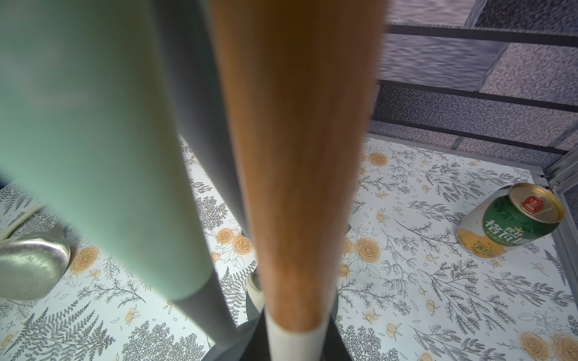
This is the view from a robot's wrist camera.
depth check: pixel column 213, row 245 vs pixel column 262, row 334, which is farther
Tell me briefly.
Pixel column 213, row 245 sits farther back.
distance from camera to pixel column 470, row 316, in centimeters? Roughly is fine. Tell me briefly.
That's 29 cm.
Range to pixel column 158, row 322, in centimeters? Roughly is fine. Tell me briefly.
Maybe 30 cm.
What's the distance between pixel column 213, row 245 and pixel column 478, row 142, in centimeters? Roughly is fine. Tell me briefly.
The distance is about 61 cm.
Need depth of pixel column 437, row 149 from the camera. (in centimeters) Roughly is fine. Tell me briefly.
Depth: 48 cm.
So how far away from us is pixel column 386, row 185 in this picture, in centimeters? Roughly is fine. Tell me briefly.
42 cm, roughly.
Estimate how far from the lens pixel column 478, row 142 is. (in centimeters) Roughly is fine. Tell me briefly.
46 cm from the camera.
Calculate the distance from pixel column 437, row 149 to pixel column 386, row 185. (in centimeters) Roughly is fine. Tell me briefly.
18 cm or so.
